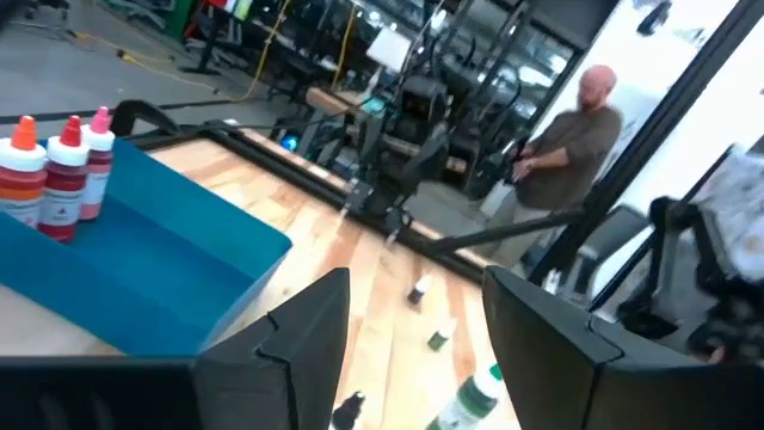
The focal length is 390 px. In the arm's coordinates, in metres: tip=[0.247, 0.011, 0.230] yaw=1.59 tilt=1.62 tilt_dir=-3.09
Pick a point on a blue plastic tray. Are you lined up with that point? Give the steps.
Blue plastic tray: at (160, 272)
Going straight down, the gripper lands: below the picture
Offset right in the picture ≈ -0.155 m
Offset up in the picture ≈ 0.263 m
Picture right, in the arm's axes = (cos(yaw), sin(yaw)) = (cos(1.59), sin(1.59)) = (-0.019, 1.000)
Picture up, in the arm's axes = (-sin(yaw), cos(yaw)) = (-1.000, -0.019)
Move = offset right · picture right + offset up · picture up = -0.155 · (-0.019, 1.000) + 0.263 · (-1.000, -0.019) = (-0.260, -0.160) m
Goal = tip + move = (0.247, 0.011) + (-0.260, -0.160) = (-0.013, -0.149) m
Distance to move = √((-0.260)² + (-0.160)²) = 0.305 m
Lined up (within 0.02 m)? 0.305 ≥ 0.02, so no
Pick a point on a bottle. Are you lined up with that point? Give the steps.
Bottle: at (97, 135)
Going straight down, the gripper lands: below the picture
Offset right in the picture ≈ -0.261 m
Offset up in the picture ≈ 0.274 m
Picture right, in the arm's axes = (cos(yaw), sin(yaw)) = (cos(1.59), sin(1.59)) = (-0.019, 1.000)
Picture up, in the arm's axes = (-sin(yaw), cos(yaw)) = (-1.000, -0.019)
Move = offset right · picture right + offset up · picture up = -0.261 · (-0.019, 1.000) + 0.274 · (-1.000, -0.019) = (-0.269, -0.266) m
Goal = tip + move = (0.247, 0.011) + (-0.269, -0.266) = (-0.022, -0.255) m
Distance to move = √((-0.269)² + (-0.266)²) = 0.378 m
Lined up (within 0.02 m)? 0.378 ≥ 0.02, so no
